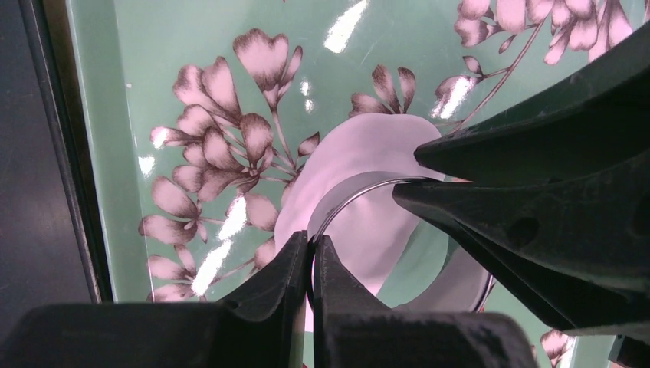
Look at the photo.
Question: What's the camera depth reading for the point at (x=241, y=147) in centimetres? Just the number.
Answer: 16.9

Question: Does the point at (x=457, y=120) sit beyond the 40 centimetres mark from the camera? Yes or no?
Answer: No.

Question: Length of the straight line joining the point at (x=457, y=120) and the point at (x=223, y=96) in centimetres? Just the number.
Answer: 12.6

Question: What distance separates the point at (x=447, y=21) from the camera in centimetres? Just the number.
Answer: 17.1

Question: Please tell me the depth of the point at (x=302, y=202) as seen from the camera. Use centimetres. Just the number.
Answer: 17.7

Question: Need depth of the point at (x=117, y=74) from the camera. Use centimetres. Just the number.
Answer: 15.1

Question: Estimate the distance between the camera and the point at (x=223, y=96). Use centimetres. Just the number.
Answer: 16.2

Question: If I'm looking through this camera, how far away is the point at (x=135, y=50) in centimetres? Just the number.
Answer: 15.1

